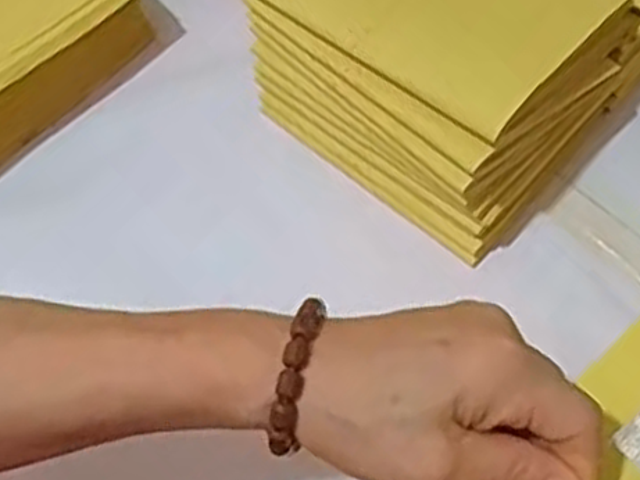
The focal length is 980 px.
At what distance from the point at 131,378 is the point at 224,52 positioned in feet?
1.081

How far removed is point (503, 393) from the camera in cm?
29.6

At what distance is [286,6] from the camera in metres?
0.478

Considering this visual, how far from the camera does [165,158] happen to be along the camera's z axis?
59.8cm

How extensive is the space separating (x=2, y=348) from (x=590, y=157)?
34.7cm

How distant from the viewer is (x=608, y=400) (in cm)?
36.5

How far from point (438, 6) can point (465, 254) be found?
5.17 inches

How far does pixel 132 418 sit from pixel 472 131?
0.668 ft

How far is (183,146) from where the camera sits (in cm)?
59.6

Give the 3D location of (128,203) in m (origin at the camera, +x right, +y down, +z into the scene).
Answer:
(-0.115, -0.022, 0.597)

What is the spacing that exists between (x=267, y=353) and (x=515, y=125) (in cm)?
18.4

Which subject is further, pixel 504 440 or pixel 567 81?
pixel 567 81

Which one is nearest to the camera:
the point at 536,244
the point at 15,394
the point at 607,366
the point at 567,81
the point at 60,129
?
the point at 15,394

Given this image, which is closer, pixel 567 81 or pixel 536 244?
pixel 567 81

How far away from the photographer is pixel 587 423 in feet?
1.022

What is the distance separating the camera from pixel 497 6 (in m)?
0.472

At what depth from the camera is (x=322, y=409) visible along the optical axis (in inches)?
12.03

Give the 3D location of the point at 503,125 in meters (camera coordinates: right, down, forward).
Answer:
(0.082, -0.051, 0.432)

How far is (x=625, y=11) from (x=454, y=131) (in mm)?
108

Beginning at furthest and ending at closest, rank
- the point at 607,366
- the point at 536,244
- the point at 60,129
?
the point at 60,129 → the point at 536,244 → the point at 607,366

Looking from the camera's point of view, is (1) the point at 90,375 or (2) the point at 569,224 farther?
(2) the point at 569,224

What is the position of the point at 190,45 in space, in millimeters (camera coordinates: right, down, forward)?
(-80, -121, 613)

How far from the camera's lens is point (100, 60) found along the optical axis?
588mm
